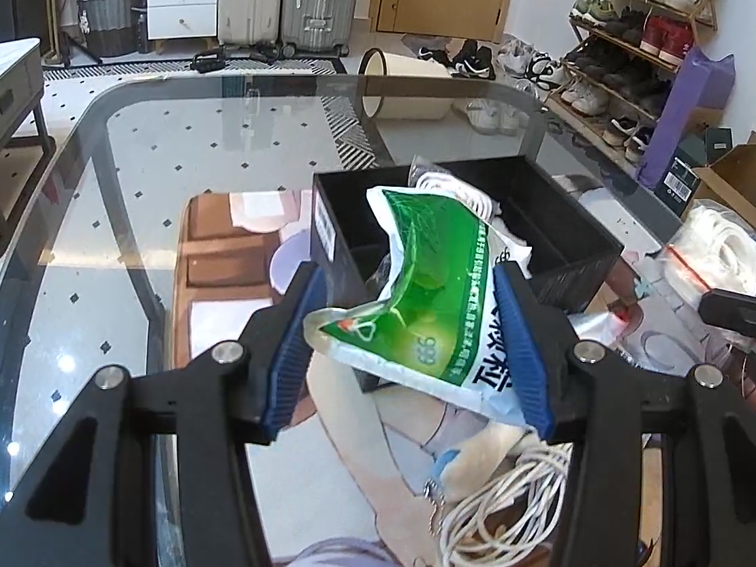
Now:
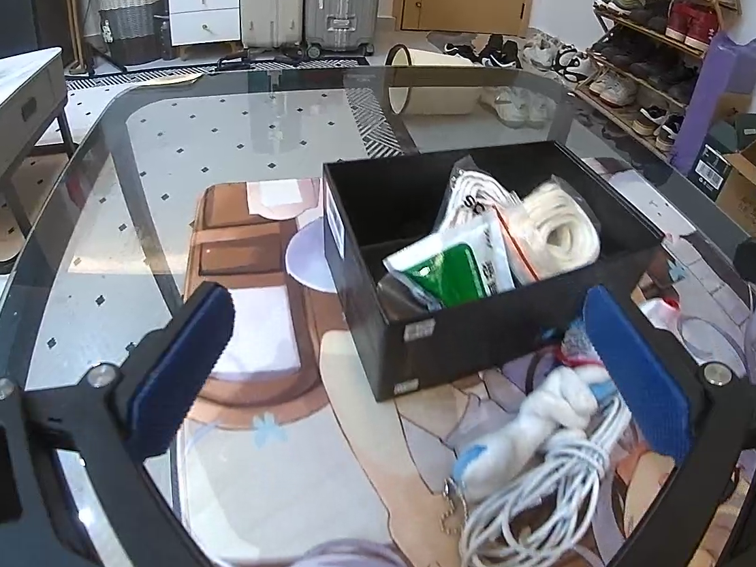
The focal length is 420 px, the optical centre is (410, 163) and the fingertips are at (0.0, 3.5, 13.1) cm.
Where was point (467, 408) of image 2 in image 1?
[444, 416]
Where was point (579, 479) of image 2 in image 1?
[547, 481]
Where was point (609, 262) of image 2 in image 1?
[570, 272]
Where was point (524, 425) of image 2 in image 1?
[495, 431]
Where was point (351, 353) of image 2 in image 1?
[337, 363]
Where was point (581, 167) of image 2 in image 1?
[552, 184]
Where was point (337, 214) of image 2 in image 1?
[327, 220]
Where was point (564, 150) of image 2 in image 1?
[535, 167]
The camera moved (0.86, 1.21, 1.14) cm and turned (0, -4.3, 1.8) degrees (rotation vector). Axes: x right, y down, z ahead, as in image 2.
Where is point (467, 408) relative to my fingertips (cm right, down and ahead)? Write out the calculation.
In image 1: (444, 416)
Lens distortion: too large to triangulate
Depth by eye: about 19.3 cm
Right of the camera: about 3.0 cm
Down from the camera: about 13.0 cm
From the fingertips = (right, down, depth) - fingertips = (3.0, 13.0, 19.3) - (0.0, 3.5, 13.1) = (3.0, 9.5, 6.2) cm
Is that point where the fingertips would close? no
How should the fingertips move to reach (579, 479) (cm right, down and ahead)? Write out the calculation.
In image 1: (547, 481)
Lens distortion: too large to triangulate
Depth by eye: about 13.7 cm
Right of the camera: about 7.6 cm
Down from the camera: about 14.2 cm
From the fingertips = (right, down, depth) - fingertips = (7.6, 14.2, 13.7) - (0.0, 3.5, 13.1) = (7.6, 10.7, 0.6) cm
Is that point where the fingertips would close? no
